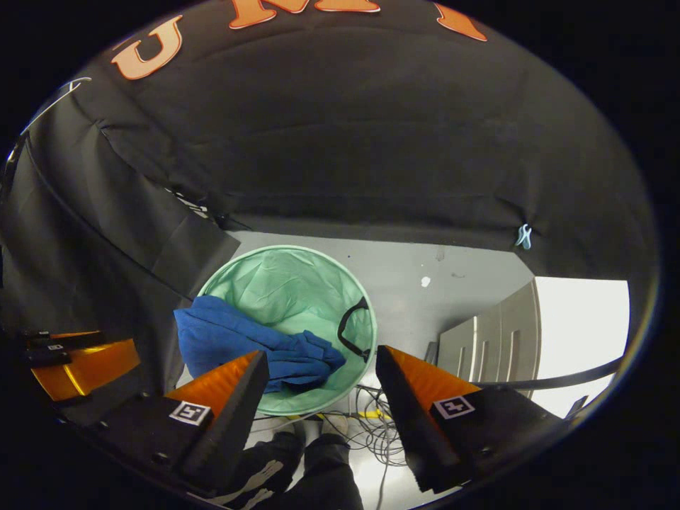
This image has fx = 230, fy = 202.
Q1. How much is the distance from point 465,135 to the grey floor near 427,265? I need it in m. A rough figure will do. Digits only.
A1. 0.61

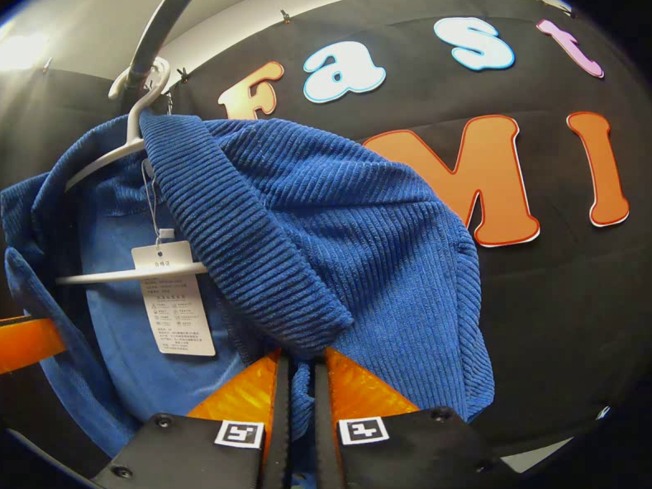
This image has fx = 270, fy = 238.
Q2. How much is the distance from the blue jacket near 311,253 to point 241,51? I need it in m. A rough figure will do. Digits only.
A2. 0.98

